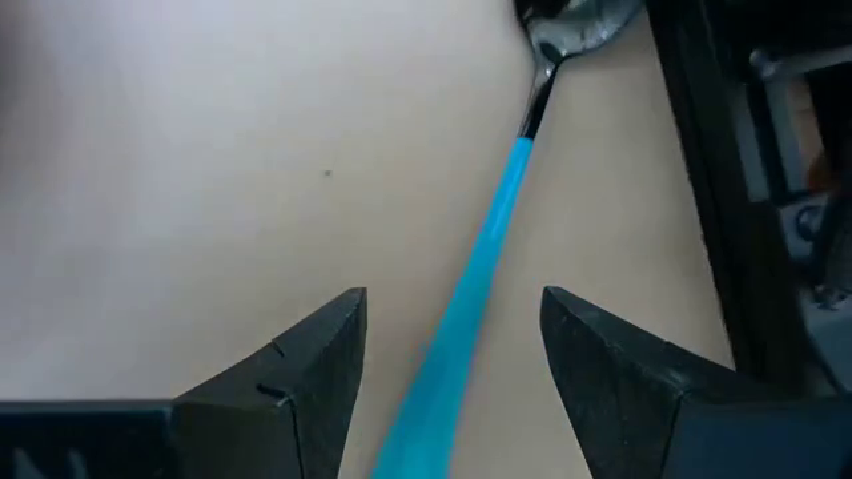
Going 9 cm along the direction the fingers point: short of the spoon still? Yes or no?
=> no
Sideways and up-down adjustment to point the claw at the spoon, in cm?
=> Adjust 3.4 cm right and 7.0 cm up.
